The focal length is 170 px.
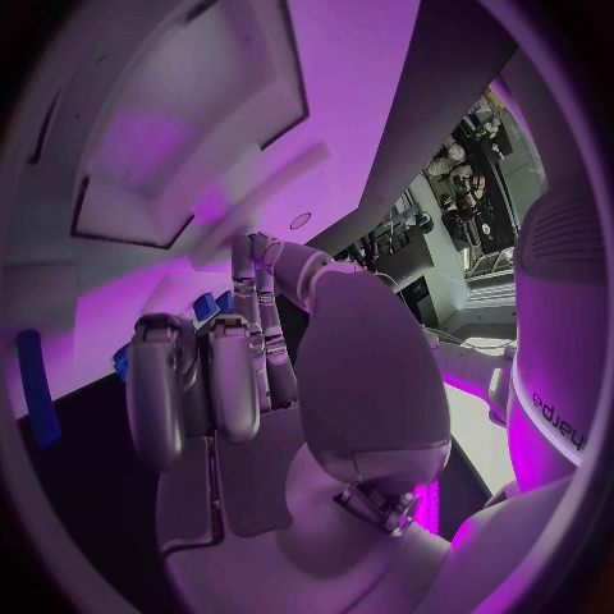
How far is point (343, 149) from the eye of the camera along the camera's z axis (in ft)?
0.320

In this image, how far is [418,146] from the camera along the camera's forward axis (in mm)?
151

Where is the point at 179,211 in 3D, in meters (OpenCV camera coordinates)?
(-0.044, -0.027, 0.049)

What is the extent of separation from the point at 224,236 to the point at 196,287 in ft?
0.206

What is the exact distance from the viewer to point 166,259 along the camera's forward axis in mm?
87

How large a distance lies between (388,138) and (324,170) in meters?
0.080

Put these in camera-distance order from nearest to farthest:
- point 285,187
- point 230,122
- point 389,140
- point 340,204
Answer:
point 230,122 → point 285,187 → point 389,140 → point 340,204

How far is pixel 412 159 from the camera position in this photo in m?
0.178

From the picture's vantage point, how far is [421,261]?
1.262 m

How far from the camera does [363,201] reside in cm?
24.9

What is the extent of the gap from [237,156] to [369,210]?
336mm

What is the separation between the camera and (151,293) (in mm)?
102

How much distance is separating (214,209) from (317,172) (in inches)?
2.58

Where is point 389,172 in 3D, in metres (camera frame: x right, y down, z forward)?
(0.116, -0.144, 0.188)

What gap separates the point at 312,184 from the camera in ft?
0.356

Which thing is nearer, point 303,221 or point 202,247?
point 202,247

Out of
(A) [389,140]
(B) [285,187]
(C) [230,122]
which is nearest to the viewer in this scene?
(C) [230,122]

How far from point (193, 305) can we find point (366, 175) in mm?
211

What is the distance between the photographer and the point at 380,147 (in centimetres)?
12.5

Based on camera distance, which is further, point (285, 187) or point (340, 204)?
point (340, 204)

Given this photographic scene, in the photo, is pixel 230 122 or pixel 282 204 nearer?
pixel 230 122

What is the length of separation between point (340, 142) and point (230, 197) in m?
0.074

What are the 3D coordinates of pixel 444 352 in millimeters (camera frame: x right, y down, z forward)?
(381, 100, 366)
